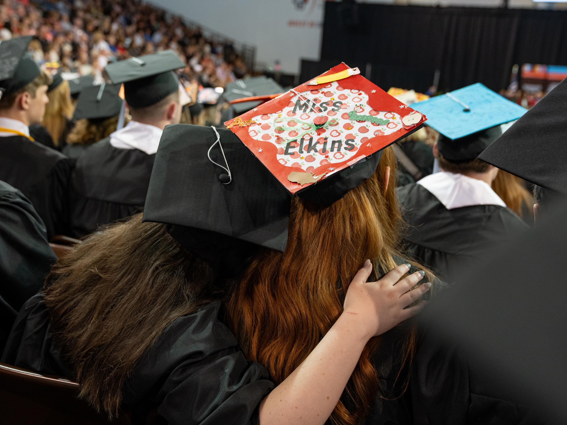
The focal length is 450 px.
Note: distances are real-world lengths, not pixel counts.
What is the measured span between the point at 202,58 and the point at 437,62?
820 cm

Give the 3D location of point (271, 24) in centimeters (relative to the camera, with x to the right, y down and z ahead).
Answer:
(-48, -728, 1738)

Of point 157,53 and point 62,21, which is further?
point 62,21

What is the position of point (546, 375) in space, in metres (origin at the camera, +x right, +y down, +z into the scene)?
(0.41, 0.26, 0.72)

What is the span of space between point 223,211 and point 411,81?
601 inches

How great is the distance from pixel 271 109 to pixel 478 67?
620 inches

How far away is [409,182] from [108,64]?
2.41 m

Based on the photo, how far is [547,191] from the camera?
1185 mm

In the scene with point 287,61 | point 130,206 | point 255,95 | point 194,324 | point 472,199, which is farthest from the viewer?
point 287,61

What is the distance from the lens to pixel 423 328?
1.17 metres

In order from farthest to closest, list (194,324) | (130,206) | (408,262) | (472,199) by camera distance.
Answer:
(130,206), (472,199), (408,262), (194,324)

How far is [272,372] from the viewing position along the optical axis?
109cm

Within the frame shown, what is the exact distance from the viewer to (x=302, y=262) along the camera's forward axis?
1122mm

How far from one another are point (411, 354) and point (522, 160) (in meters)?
0.55

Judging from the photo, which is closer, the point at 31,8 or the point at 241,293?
the point at 241,293

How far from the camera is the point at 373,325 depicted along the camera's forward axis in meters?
1.07

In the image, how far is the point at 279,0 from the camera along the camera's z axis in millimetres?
17136

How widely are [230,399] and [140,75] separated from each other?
2242 millimetres

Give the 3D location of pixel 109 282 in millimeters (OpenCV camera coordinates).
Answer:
(-460, 184, 1181)

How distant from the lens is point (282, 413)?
993 millimetres

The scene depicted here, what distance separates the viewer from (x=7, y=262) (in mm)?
1601

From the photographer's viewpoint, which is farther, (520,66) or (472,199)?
(520,66)

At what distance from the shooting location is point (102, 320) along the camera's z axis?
1.13 metres
